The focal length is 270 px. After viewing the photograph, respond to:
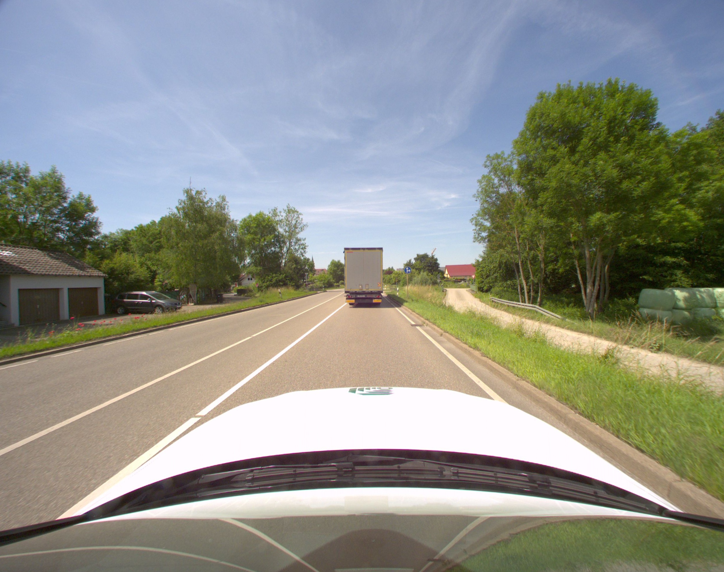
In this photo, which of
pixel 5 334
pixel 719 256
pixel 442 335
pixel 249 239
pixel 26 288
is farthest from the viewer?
pixel 249 239

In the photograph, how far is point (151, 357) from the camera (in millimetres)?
5851

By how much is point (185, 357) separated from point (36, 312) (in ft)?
64.5

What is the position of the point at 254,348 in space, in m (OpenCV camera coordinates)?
(-2.76, 1.55, 6.62)

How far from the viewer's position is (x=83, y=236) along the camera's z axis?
23.5 metres

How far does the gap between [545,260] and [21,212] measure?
138ft

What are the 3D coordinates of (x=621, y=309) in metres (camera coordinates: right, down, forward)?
(19.21, 1.91, 20.45)

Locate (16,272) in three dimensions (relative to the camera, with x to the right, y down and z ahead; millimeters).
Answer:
(-19799, -683, 15312)

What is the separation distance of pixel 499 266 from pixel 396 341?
2927 centimetres

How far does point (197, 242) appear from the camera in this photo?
29362 millimetres

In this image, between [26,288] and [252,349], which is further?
[26,288]

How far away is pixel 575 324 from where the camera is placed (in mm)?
13018

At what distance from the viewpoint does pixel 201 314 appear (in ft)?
42.8

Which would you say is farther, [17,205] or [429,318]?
[17,205]

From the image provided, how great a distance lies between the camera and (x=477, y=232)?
26.7 m

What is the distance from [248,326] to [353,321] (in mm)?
4101

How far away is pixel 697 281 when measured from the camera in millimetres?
20590

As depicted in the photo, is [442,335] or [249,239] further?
[249,239]

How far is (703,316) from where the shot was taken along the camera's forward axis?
663 inches

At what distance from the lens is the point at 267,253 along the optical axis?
43908 mm

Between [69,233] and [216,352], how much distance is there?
92.9 feet

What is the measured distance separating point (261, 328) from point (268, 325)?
0.62 metres

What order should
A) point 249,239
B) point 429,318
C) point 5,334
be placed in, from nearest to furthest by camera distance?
1. point 429,318
2. point 5,334
3. point 249,239
